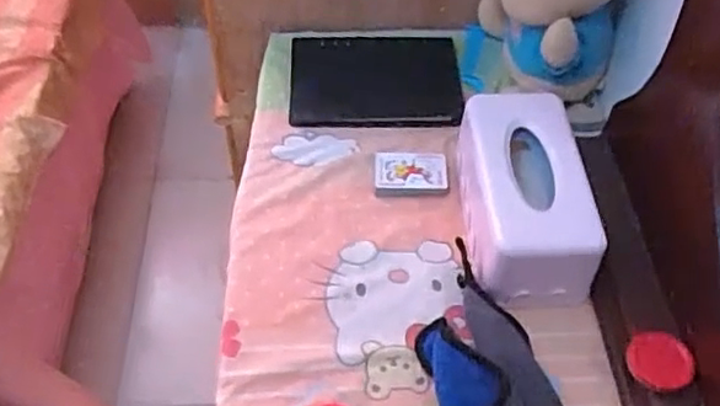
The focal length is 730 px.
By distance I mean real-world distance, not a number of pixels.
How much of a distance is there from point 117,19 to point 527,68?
1090 millimetres

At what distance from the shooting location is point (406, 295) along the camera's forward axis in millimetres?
826

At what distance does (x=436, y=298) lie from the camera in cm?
82.1

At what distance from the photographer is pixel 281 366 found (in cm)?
76.6

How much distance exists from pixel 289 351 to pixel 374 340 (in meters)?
0.091

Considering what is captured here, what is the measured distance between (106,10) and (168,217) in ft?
1.727

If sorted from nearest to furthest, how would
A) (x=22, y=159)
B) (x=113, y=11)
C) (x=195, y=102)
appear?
(x=22, y=159) → (x=113, y=11) → (x=195, y=102)

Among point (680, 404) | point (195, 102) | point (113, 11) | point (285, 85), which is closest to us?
point (680, 404)

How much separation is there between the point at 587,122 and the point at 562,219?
264 millimetres

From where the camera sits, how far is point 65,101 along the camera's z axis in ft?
4.912

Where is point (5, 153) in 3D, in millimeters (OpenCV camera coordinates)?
(-615, -86, 1272)

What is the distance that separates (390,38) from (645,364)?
1.978 ft

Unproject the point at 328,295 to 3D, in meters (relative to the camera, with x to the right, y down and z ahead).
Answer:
(-0.035, 0.104, 0.823)

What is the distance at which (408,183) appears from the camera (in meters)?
0.910

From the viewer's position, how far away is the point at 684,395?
0.717 meters

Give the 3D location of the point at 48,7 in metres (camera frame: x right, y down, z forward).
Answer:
(-0.622, -0.389, 1.464)

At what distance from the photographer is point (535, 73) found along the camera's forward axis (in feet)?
3.026

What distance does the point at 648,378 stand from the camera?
736 millimetres

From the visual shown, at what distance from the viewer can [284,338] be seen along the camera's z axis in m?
0.789

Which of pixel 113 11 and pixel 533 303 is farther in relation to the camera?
pixel 113 11

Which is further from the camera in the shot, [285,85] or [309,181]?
[285,85]

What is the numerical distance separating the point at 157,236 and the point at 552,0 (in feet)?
4.166

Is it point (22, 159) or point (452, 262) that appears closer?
point (452, 262)
